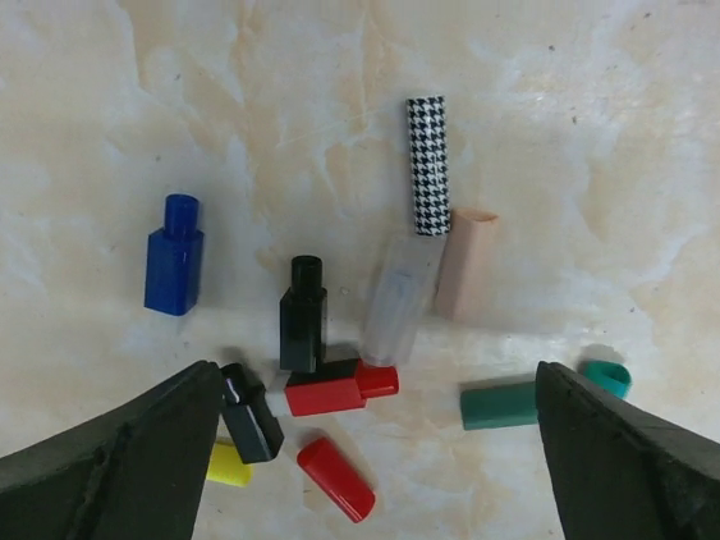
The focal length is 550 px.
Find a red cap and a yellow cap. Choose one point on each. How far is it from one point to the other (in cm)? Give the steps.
Red cap: pixel (321, 460), depth ≈ 18.5 cm
Yellow cap: pixel (226, 470), depth ≈ 19.0 cm
Offset across the image ≈ 3.4 cm
Depth offset = 19.0 − 18.5 = 0.5 cm
Total distance = √(offset across the image² + depth offset²) = √(3.4² + 0.5²) = 3.4 cm
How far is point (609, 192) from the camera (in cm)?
14.6
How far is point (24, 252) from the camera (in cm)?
17.3
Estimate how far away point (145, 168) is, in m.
0.157
